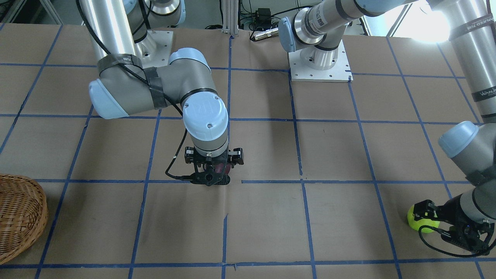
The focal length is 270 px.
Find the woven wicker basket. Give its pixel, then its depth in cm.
(27, 222), 74.5 cm
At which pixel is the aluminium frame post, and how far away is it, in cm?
(230, 7), 108.9 cm
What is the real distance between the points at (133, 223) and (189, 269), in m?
0.209
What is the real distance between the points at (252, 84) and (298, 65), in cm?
21.0
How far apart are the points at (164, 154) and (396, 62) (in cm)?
102.3
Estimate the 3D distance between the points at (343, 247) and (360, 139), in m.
0.378
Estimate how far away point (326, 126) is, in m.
0.977
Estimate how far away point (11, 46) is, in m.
1.094
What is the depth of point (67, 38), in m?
1.127
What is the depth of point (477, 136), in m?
0.523
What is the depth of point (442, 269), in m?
0.752
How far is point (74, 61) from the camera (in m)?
1.077
